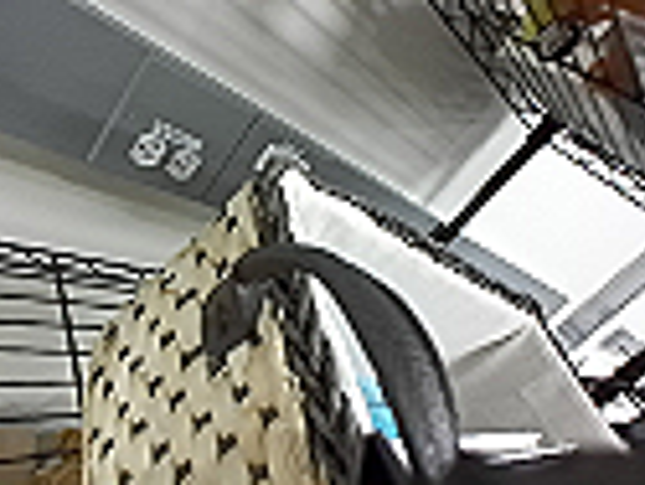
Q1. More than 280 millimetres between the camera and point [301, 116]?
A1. Yes.

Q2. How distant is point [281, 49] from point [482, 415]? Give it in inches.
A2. About 17.5 inches.

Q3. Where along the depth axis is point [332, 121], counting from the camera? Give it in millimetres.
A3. About 614 millimetres.

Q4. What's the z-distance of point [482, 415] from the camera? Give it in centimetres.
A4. About 46.5 centimetres.

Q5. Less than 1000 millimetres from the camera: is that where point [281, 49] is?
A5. Yes.

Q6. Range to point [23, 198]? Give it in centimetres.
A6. About 47.4 centimetres.

